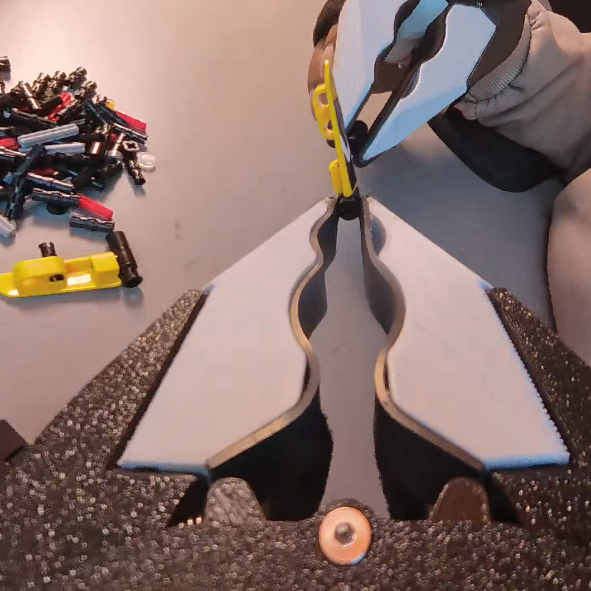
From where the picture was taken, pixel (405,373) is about 7.7 centimeters away.
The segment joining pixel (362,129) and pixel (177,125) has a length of 12.1 centimeters.
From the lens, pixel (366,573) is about 5.3 centimeters away.
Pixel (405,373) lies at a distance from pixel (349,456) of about 12.2 centimeters.
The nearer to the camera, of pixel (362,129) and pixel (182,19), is pixel (362,129).
